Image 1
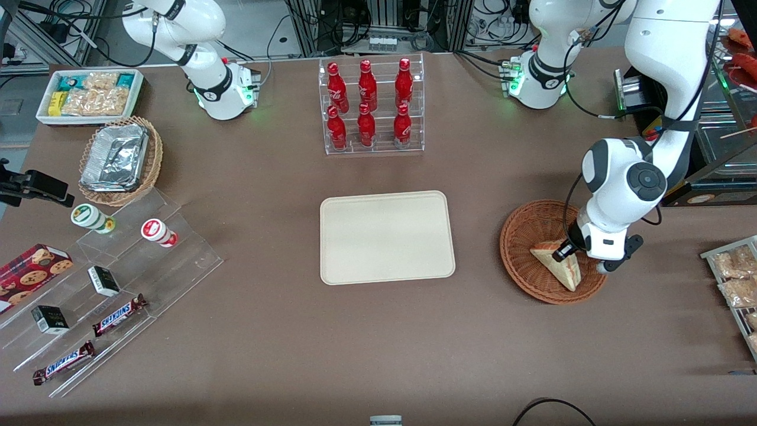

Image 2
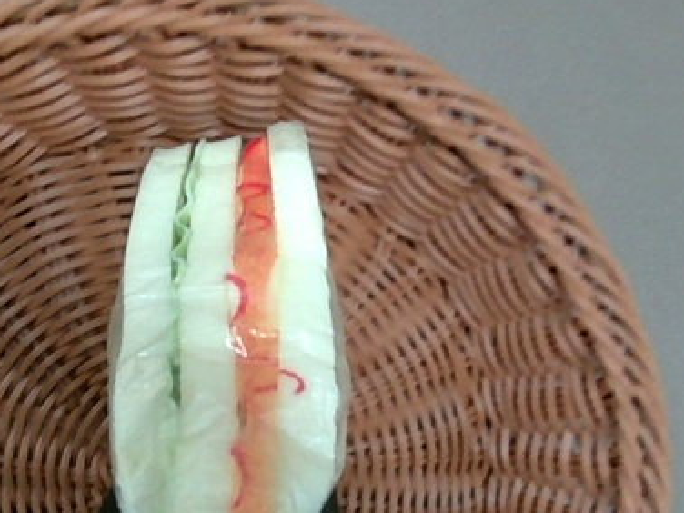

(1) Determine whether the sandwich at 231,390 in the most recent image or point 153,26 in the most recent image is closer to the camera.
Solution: The nearer one is the sandwich at 231,390 in the most recent image.
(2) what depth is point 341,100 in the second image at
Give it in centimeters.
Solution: Looks like 20.2 cm.
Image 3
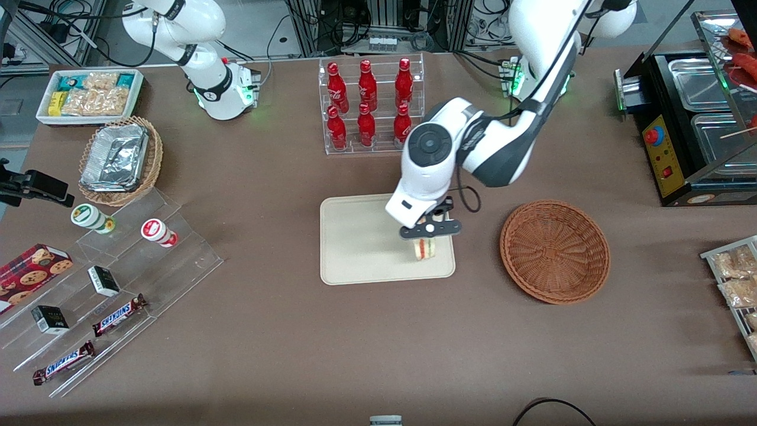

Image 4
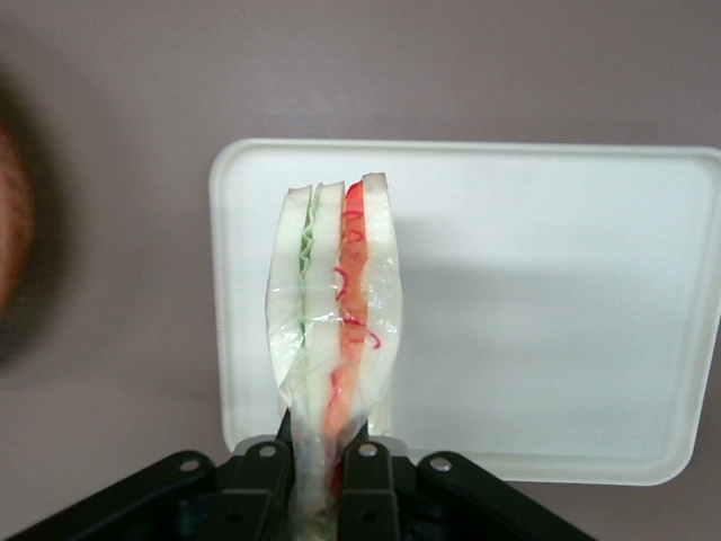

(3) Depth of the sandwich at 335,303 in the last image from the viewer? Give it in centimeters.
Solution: Looks like 15.4 cm.
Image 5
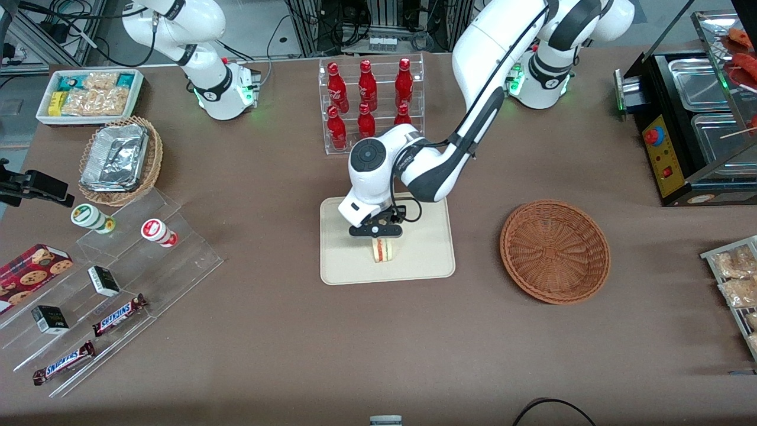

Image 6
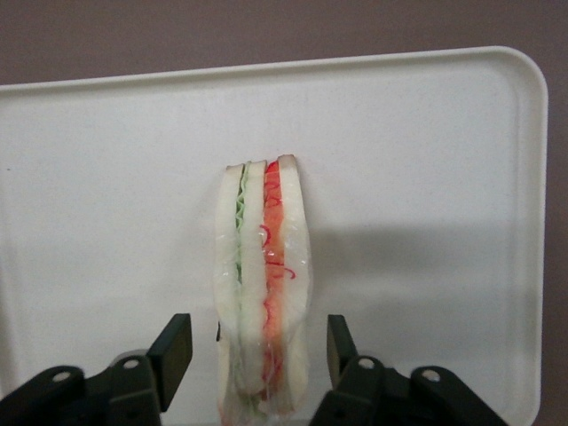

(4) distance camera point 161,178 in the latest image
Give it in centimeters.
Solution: 23.2 cm from the camera.
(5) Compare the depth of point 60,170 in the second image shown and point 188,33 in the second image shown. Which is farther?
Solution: Point 60,170 in the second image shown is deeper.
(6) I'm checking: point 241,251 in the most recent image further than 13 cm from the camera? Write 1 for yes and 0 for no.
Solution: 1
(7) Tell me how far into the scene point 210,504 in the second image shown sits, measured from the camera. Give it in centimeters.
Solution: Depth: 12.6 cm.
